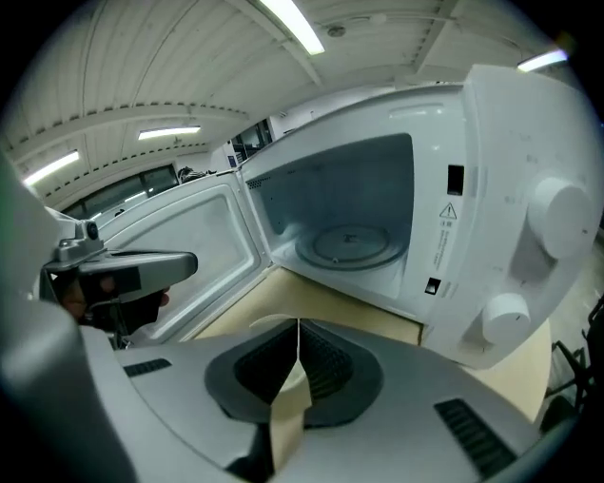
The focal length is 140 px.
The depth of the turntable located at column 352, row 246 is 29.1 centimeters.
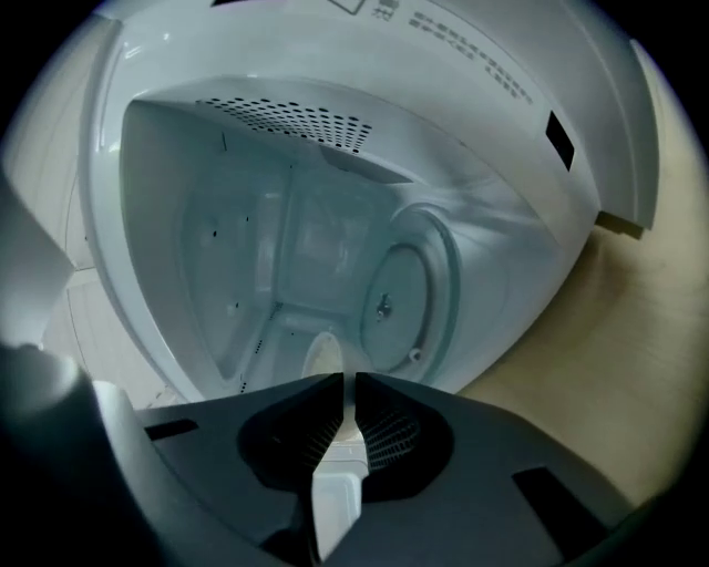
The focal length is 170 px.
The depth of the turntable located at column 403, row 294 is 18.9 centimeters.
